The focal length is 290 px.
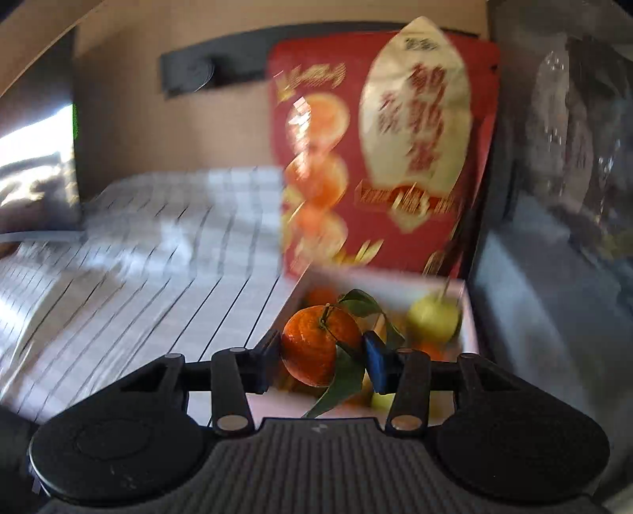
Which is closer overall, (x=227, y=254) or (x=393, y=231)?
(x=393, y=231)

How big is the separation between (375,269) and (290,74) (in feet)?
0.852

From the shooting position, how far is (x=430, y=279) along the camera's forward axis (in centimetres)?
33.3

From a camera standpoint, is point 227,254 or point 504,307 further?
point 227,254

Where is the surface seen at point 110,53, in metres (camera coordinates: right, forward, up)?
(-0.409, 0.352, 0.411)

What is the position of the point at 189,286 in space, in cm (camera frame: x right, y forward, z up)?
(-21.4, 44.9, -3.7)

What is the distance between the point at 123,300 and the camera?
0.415 metres

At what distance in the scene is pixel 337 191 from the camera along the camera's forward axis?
0.332 m

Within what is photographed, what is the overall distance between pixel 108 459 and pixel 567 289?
329 millimetres

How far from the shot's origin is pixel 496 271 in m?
0.298

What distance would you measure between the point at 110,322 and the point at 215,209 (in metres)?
0.262

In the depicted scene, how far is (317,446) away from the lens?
0.049m

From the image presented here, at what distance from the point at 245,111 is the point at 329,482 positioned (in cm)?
46.8

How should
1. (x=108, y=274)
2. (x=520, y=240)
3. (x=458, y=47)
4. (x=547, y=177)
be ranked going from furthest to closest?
(x=108, y=274) → (x=520, y=240) → (x=547, y=177) → (x=458, y=47)

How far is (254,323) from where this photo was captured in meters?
0.376

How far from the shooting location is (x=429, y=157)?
0.281 metres

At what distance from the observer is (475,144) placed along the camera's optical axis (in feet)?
0.881

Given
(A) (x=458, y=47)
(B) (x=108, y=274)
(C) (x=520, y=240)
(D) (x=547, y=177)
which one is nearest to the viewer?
(A) (x=458, y=47)

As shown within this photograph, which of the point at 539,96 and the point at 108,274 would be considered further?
the point at 108,274

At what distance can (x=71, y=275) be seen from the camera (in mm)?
406

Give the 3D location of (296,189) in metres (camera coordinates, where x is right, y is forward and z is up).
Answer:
(-0.030, 0.366, 0.095)

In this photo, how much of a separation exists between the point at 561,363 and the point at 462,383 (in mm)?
161

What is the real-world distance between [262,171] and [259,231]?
98mm
